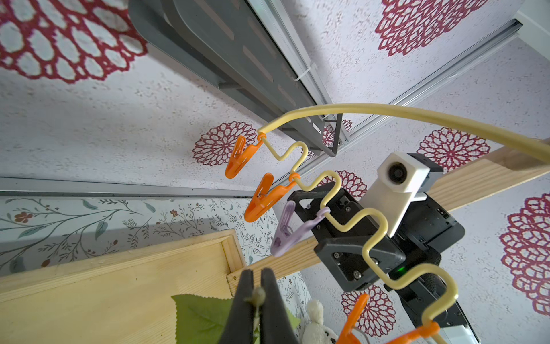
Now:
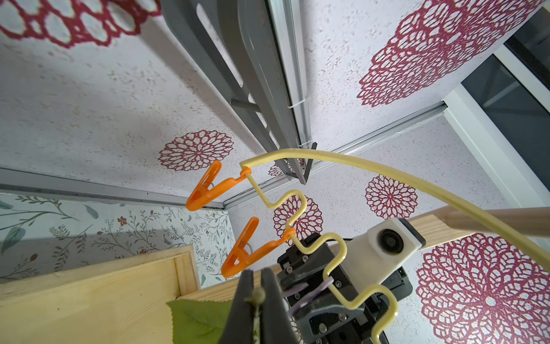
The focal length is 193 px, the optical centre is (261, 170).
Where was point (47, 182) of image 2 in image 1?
[117, 188]
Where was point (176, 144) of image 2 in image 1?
[204, 141]
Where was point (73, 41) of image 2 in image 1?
[105, 73]
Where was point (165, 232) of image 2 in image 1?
[210, 220]
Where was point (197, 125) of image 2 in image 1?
[217, 120]
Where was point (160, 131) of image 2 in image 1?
[187, 131]
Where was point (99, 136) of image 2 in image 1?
[143, 145]
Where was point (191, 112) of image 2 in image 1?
[208, 109]
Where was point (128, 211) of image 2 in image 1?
[177, 205]
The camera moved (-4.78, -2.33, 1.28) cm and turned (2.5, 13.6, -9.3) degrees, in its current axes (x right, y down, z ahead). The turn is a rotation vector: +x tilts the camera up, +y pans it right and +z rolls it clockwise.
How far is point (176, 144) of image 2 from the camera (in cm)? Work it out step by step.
Match in image 1: (204, 141)
Lens distortion: small
With the camera's turn undone = (204, 141) rotated by (-2.5, -13.6, 9.3) degrees = (156, 133)
Parallax in x = 156 - 176 = -20 px
Pixels from centre = 156 - 261 = -105 px
Depth = (focal length * move right - pixels from centre * move ahead) / parallax = (193 * (-4.78) - (-105) * 1.28) / (-20) = (-922.54 - (-134.4)) / (-20) = -788.14 / (-20) = 39.4 cm
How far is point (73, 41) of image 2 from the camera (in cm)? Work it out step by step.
Match in image 1: (105, 73)
Lens distortion: small, but non-square pixels can throw off triangulation
Depth ~ 17.9 cm
